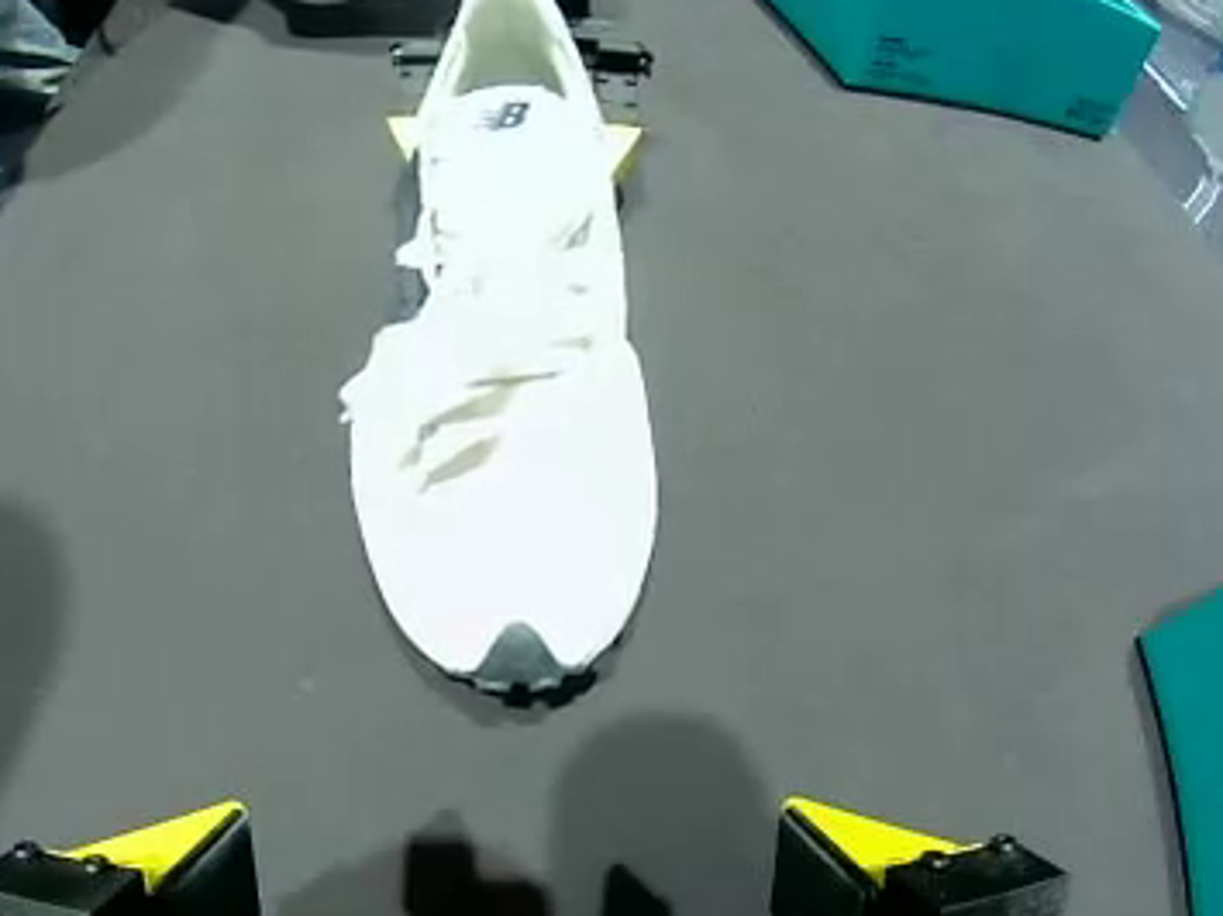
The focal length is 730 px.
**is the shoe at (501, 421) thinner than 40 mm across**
nope

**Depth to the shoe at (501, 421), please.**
209 mm

